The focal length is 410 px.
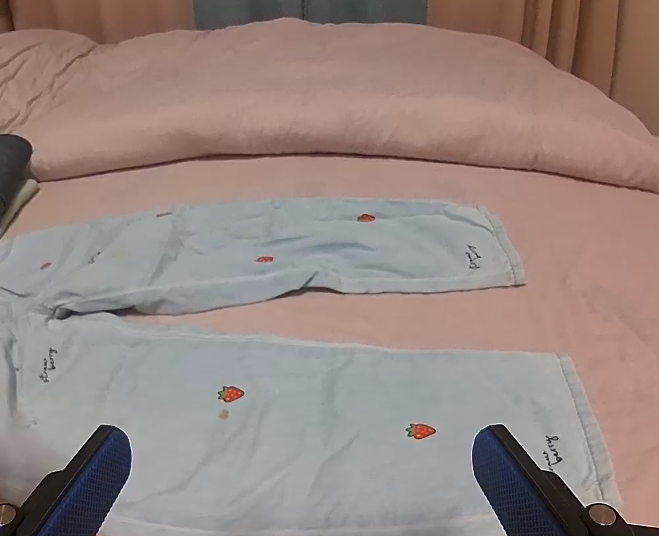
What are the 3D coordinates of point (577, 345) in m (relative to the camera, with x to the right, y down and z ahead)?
(0.223, 0.063, 0.310)

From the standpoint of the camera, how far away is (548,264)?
1.298ft

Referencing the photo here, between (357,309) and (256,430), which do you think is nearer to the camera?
(256,430)

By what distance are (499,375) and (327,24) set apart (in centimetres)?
107.4

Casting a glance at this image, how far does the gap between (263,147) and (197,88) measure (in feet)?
0.73

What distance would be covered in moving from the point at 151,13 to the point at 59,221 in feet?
3.30

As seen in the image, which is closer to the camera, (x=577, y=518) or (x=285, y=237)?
(x=577, y=518)

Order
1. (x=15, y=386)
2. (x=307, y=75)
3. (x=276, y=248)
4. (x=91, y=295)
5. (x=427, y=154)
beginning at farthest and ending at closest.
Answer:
1. (x=307, y=75)
2. (x=427, y=154)
3. (x=276, y=248)
4. (x=91, y=295)
5. (x=15, y=386)

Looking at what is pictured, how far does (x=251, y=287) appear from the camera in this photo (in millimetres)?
377

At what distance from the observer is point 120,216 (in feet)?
1.57

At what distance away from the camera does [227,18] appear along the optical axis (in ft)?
3.57

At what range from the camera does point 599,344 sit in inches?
12.17

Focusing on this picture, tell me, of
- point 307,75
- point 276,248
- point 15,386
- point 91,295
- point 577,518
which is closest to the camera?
point 577,518

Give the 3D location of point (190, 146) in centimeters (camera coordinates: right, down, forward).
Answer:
(-20.7, -18.8, 57.1)

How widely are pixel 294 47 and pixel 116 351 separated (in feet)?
2.72

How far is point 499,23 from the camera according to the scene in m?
1.04

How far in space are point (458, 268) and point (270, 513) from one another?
28.4 cm

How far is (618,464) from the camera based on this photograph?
222mm

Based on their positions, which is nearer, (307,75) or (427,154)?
(427,154)

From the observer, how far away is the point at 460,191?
0.51 m

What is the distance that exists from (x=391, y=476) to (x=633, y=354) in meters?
0.26

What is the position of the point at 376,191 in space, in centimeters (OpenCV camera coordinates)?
(5.9, -9.6, 50.4)

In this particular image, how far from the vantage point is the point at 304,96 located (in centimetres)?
57.5
